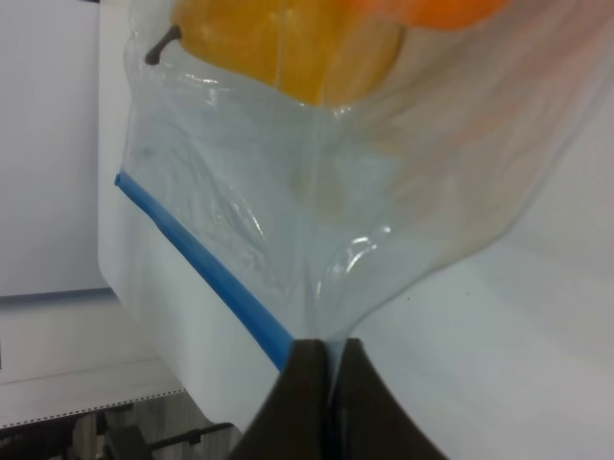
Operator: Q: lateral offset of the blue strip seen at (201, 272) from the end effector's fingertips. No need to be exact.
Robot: 3 inches left
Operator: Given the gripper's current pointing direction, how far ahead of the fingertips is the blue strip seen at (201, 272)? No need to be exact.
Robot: 12 inches
